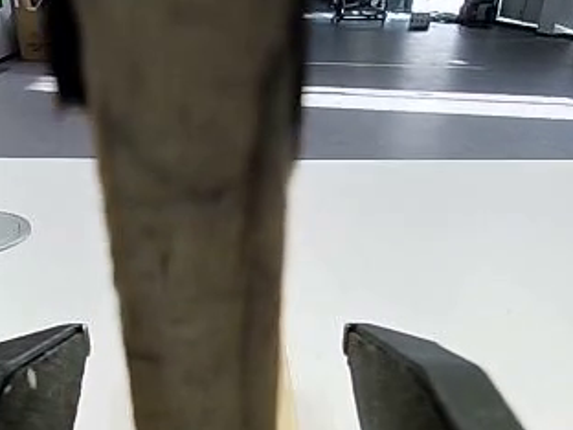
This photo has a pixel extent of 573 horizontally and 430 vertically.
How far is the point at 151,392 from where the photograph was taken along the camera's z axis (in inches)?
2.08

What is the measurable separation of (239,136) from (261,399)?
27mm

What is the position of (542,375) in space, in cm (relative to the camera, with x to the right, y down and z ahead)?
(9.1, 5.8, 20.5)

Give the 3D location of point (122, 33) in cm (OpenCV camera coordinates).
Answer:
(-1.1, -1.2, 4.0)

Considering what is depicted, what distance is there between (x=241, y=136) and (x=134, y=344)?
2.2cm

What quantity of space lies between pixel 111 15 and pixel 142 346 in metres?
0.028

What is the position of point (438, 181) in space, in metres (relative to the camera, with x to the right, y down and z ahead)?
(0.098, -0.020, 0.389)

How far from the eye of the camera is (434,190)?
1.229 feet

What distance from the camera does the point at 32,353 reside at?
7.6cm

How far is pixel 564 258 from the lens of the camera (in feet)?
0.968

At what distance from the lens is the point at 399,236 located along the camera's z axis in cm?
30.8

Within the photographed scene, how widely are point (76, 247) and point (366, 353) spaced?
0.223 meters

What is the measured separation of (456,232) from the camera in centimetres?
31.7

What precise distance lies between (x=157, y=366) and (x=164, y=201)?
0.056ft

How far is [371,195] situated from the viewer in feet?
1.180

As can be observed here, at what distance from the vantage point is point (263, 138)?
0.046 meters

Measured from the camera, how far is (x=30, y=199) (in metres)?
0.329
